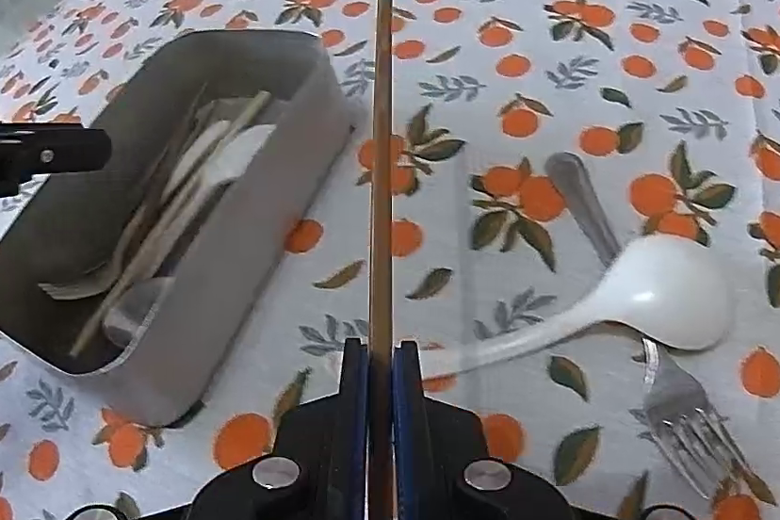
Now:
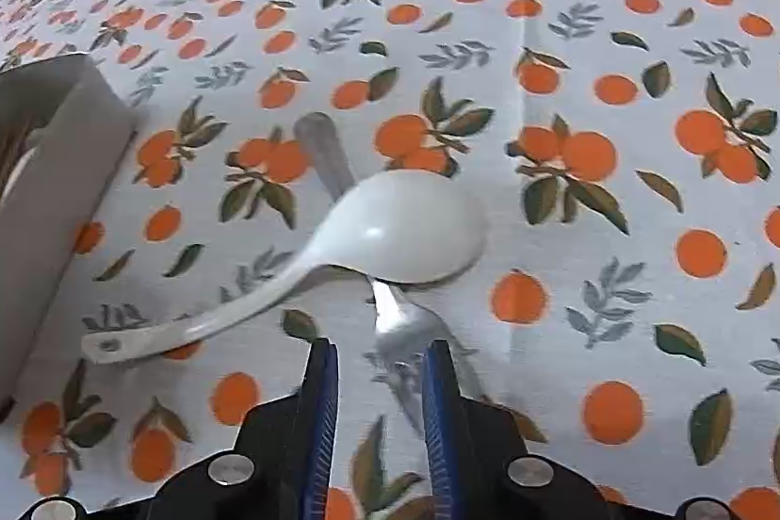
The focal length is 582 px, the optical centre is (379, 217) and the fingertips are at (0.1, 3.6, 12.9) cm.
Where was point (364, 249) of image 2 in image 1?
[640, 309]
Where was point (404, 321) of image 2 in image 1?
[669, 383]
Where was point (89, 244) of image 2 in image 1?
[306, 244]
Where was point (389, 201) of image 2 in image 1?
[660, 265]
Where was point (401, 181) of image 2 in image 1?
[670, 247]
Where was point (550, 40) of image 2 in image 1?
[776, 126]
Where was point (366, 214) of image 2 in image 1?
[641, 275]
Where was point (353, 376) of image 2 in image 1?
[614, 429]
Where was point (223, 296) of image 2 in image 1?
[480, 330]
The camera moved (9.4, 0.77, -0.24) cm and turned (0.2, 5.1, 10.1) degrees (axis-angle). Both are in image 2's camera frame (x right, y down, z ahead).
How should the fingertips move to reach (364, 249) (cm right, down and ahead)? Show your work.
Same point in image 1: (640, 309)
Lens distortion: too large to triangulate
Estimated depth ≈ 21.6 cm
Right of the camera = (x − centre x) × depth / focal length = (364 − 379) × 21.6 / 582 = -0.6 cm
Down from the camera = (y − centre y) × depth / focal length = (249 − 217) × 21.6 / 582 = 1.2 cm
From the fingertips = (right, down, depth) − fingertips = (-0.6, 1.2, 21.6) − (0.1, 3.6, 12.9) = (-0.7, -2.4, 8.7) cm
Is that point where the fingertips would close? no
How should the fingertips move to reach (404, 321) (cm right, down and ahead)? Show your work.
Same point in image 1: (669, 383)
Lens distortion: too large to triangulate
Estimated depth ≈ 21.0 cm
Right of the camera = (x − centre x) × depth / focal length = (404 − 379) × 21.0 / 582 = 0.9 cm
Down from the camera = (y − centre y) × depth / focal length = (321 − 217) × 21.0 / 582 = 3.8 cm
From the fingertips = (right, down, depth) − fingertips = (0.9, 3.8, 21.0) − (0.1, 3.6, 12.9) = (0.8, 0.2, 8.1) cm
Is that point where the fingertips would close? no
